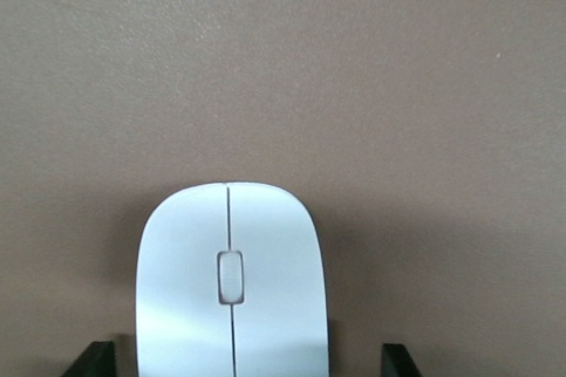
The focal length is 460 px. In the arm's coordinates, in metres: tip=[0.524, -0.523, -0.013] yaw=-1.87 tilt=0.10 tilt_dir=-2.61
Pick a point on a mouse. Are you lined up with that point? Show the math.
Mouse: at (233, 336)
Spot straight below the gripper: (249, 354)
Gap right in the image ≈ -0.005 m
Gap up in the image ≈ 0.019 m
Image right, in the arm's axes = (cos(yaw), sin(yaw)) = (cos(-1.87), sin(-1.87)) = (-0.295, -0.956)
Image up, in the arm's axes = (-sin(yaw), cos(yaw)) = (0.956, -0.295)
Move = gap right × image right + gap up × image up = -0.005 × (-0.295, -0.956) + 0.019 × (0.956, -0.295) = (0.020, -0.001) m
Goal = tip + move = (0.524, -0.523) + (0.020, -0.001) = (0.544, -0.524) m
Length of the move = √(0.020² + (-0.001)²) = 0.02002 m
Lined up (within 0.02 m)? 0.02002 ≥ 0.02, so no
